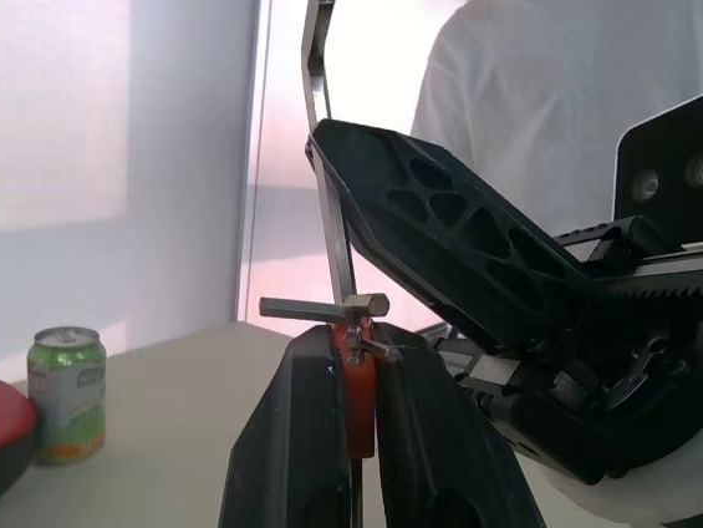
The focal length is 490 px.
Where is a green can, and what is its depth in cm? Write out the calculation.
Location: (65, 355)
Edges: (66, 326), (66, 462)
Size in the image = 462 - 326 = 136 px
Actual size ≈ 12.5 cm
Distance from the camera = focal length * actual size / size in the image = 490 * 12.5 / 136 = 45.0 cm
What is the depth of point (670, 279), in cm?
9.2
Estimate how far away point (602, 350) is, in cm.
10.1
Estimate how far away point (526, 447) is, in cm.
11.1
